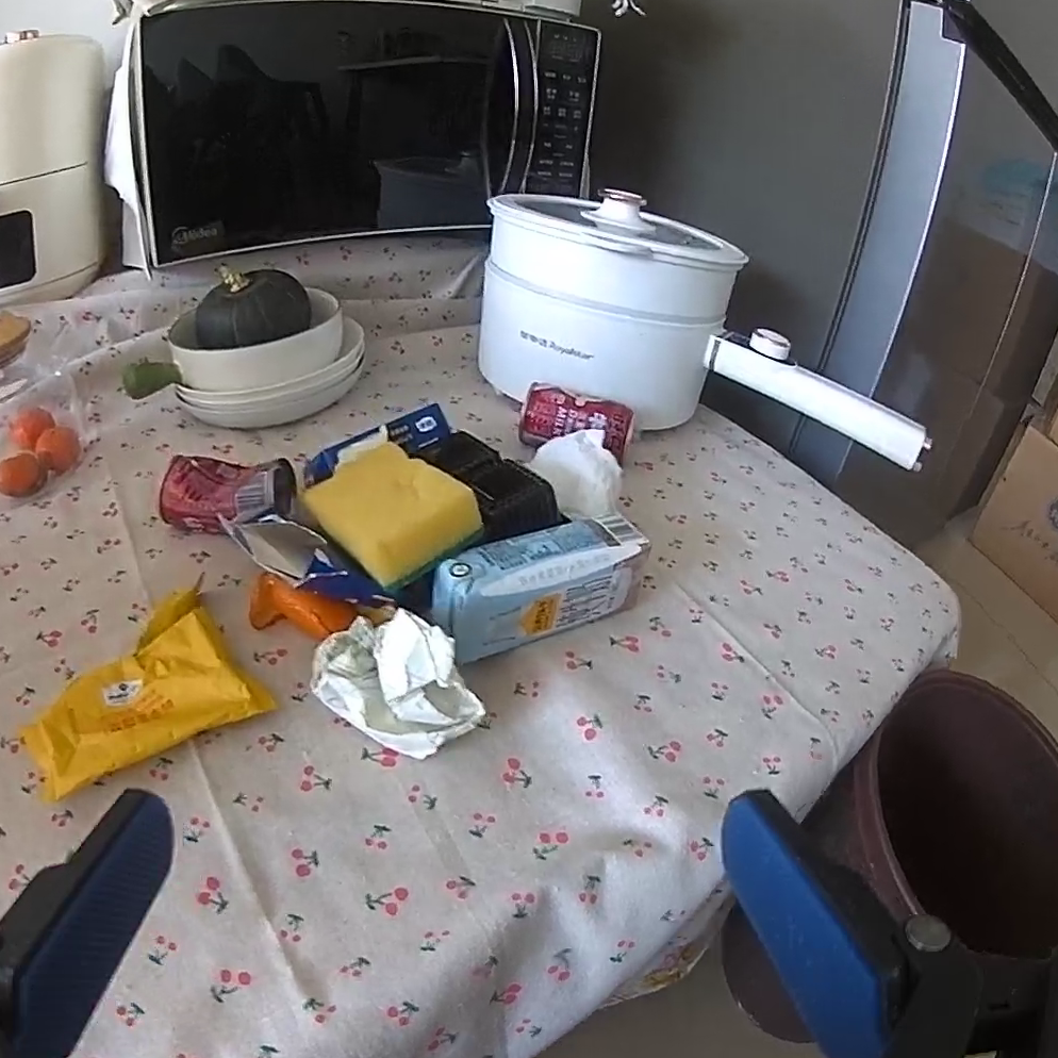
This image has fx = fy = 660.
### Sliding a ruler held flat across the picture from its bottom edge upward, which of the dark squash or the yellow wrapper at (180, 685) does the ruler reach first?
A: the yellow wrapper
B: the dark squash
A

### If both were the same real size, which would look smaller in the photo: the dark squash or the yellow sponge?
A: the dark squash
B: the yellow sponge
A

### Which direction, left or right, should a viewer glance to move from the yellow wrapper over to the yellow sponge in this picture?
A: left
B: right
B

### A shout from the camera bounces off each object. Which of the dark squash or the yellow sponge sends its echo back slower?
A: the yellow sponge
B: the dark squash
B

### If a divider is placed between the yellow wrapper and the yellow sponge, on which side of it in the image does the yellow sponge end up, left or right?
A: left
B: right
B

